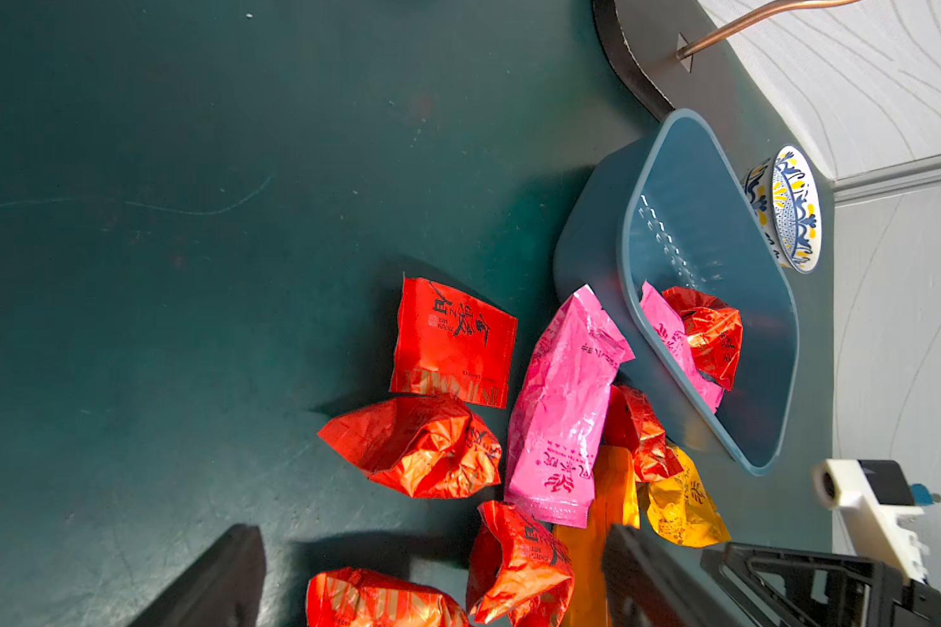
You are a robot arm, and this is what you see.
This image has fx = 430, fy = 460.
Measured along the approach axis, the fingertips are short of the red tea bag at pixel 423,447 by 7.3cm.
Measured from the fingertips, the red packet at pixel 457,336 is 13.7cm away.
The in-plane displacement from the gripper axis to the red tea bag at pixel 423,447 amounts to 0.6cm left and 3.8cm down.
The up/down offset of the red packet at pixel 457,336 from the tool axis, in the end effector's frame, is 2.4cm down.
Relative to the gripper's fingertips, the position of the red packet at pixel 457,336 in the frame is higher.
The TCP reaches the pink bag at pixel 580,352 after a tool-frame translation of 7.9cm right, 3.7cm down and 14.1cm forward.
